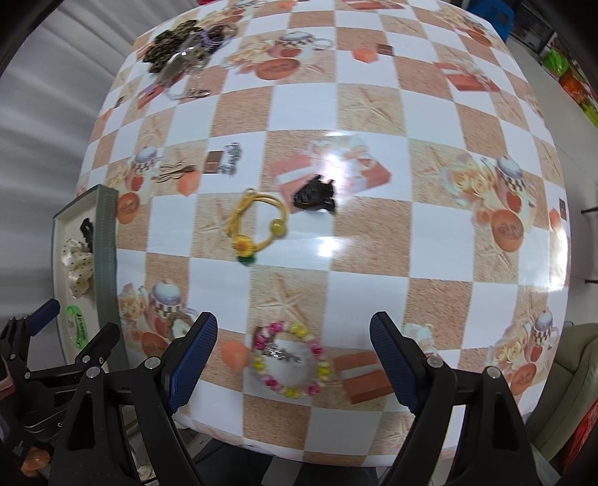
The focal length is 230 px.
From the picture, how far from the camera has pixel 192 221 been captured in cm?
21.0

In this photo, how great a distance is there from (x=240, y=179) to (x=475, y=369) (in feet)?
0.968

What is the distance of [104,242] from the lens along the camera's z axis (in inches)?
8.49

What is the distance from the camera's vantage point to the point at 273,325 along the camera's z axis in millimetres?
186

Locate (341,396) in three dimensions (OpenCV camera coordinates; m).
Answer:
(0.043, 0.125, 0.173)

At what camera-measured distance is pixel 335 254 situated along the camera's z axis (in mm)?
183

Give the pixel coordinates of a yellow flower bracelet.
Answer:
(257, 227)

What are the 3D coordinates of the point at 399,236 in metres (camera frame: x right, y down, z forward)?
(0.087, -0.016, 0.174)

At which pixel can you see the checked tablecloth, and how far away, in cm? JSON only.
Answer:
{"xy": [365, 253], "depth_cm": 17.8}

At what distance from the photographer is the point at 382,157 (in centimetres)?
17.8

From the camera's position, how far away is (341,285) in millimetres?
181

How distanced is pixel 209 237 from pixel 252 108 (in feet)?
0.464

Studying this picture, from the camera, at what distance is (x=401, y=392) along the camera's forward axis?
0.228 feet

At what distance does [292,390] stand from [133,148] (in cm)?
35.3

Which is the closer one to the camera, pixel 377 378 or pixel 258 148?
pixel 377 378

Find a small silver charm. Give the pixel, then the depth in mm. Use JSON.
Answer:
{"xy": [230, 159], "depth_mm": 204}

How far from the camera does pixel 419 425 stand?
0.144 feet

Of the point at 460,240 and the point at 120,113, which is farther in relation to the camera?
the point at 120,113

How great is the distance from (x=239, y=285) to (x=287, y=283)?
43 mm

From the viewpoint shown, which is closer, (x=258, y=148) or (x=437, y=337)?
(x=437, y=337)
